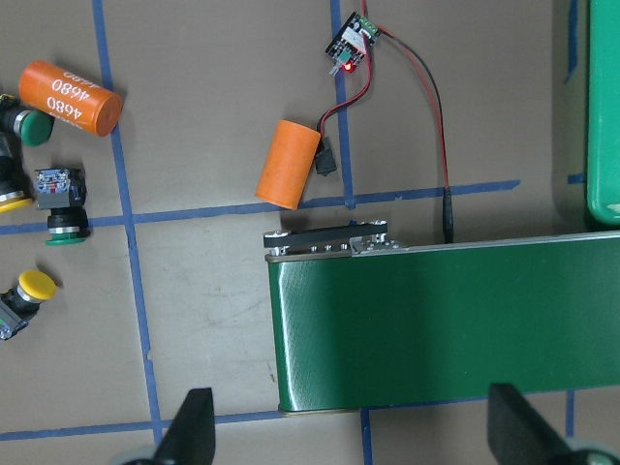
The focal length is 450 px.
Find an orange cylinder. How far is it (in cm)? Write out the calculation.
Pixel: (50, 89)
Opposite edges: (60, 118), (79, 76)
Span in the image = sqrt((79 - 60)**2 + (118 - 76)**2) = 46 px
Actual span ~ 4.5 cm
Depth = focal length * actual span / span in the image = 450 * 4.5 / 46 = 44.0 cm
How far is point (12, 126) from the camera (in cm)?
43.9
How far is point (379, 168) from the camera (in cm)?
48.0
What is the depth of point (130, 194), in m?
0.482
